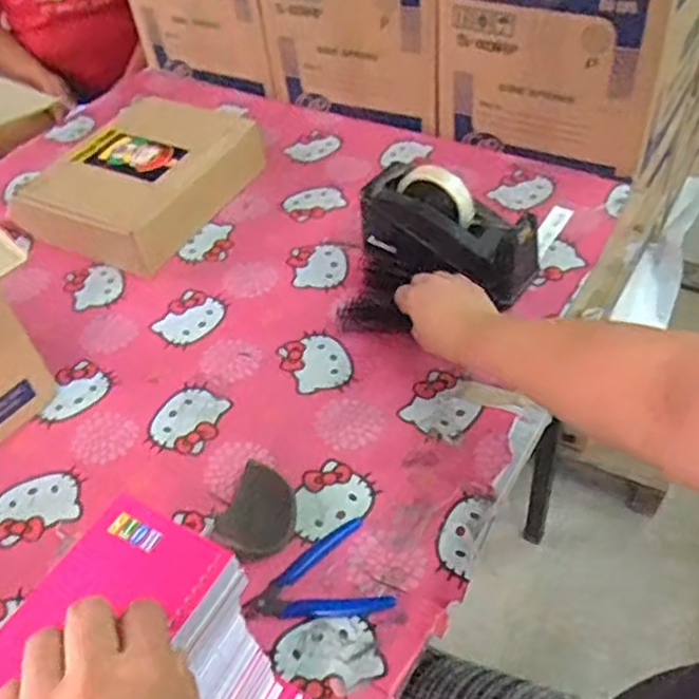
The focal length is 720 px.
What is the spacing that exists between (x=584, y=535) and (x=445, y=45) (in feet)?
3.034

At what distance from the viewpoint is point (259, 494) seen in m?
0.638

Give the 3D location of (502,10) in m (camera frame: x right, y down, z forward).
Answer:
(0.177, -0.395, 0.831)

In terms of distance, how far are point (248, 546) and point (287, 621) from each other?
0.073 meters

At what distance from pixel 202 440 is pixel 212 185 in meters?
0.371

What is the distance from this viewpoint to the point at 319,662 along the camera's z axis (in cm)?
55.6

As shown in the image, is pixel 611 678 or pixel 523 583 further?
pixel 523 583

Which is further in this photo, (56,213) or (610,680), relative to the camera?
(610,680)

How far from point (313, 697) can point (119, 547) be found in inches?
9.33

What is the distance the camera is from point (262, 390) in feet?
2.444

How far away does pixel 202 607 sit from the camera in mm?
365

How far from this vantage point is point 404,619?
568 millimetres

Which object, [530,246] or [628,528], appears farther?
[628,528]

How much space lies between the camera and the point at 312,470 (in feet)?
2.198

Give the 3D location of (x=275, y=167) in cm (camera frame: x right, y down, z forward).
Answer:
(-10.3, -25.2, 98.9)

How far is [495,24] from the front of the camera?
2.790 feet

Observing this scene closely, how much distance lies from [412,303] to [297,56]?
1.767 ft

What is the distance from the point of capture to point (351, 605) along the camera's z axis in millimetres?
577

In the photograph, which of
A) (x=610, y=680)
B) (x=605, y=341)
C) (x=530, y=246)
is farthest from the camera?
(x=610, y=680)

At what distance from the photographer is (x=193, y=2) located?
42.12 inches

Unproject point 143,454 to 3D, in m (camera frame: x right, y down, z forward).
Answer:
(-0.203, 0.103, 0.703)

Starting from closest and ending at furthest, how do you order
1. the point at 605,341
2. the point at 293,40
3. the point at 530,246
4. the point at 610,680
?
the point at 605,341
the point at 530,246
the point at 293,40
the point at 610,680

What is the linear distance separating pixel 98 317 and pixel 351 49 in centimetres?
49.7
